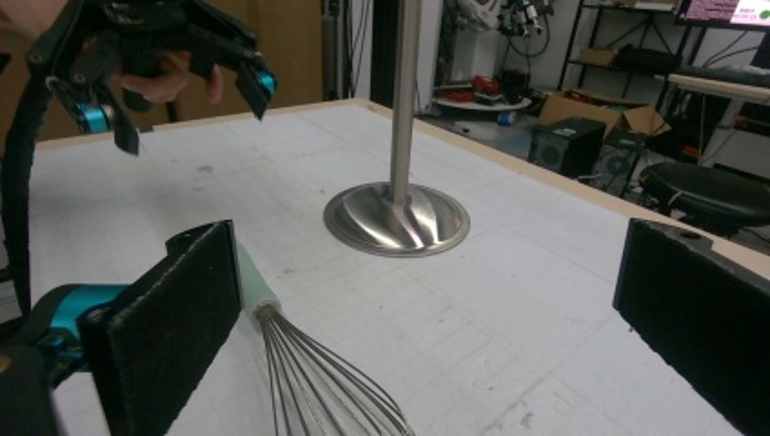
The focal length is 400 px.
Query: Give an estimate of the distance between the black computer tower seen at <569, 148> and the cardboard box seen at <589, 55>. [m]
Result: Approximately 1.698 m
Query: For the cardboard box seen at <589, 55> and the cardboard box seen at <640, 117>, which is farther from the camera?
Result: The cardboard box seen at <589, 55>
